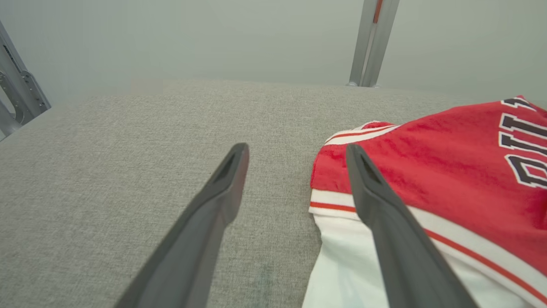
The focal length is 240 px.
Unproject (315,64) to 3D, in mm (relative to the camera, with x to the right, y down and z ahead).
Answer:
(114, -245, 643)

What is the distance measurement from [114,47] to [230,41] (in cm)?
32.6

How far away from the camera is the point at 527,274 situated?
0.394 ft

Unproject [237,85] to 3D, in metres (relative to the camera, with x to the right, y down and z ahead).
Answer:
(-0.054, -0.103, 0.365)

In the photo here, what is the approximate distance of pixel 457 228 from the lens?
5.52 inches

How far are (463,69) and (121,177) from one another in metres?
0.787

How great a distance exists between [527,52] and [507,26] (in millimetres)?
107

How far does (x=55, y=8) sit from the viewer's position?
1.985ft

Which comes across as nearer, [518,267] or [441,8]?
[518,267]

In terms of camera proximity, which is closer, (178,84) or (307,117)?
(307,117)

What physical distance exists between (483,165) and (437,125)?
4.3cm

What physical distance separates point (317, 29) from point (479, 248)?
1.910 feet

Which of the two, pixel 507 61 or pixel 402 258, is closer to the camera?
pixel 402 258

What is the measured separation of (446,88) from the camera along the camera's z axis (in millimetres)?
638

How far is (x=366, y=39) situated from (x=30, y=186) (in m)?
0.665

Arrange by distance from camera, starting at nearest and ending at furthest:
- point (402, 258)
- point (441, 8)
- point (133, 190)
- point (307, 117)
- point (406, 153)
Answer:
point (402, 258) → point (406, 153) → point (133, 190) → point (307, 117) → point (441, 8)

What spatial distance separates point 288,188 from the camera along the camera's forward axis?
0.202 meters

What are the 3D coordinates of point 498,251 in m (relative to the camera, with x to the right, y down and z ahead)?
(0.127, 0.056, 0.128)

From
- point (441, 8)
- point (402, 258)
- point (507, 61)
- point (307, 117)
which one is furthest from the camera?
point (507, 61)

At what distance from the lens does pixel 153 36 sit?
0.633 m

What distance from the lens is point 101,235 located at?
17.8 cm

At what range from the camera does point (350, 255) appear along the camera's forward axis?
154 millimetres

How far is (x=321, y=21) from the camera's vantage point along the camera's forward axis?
1.868ft
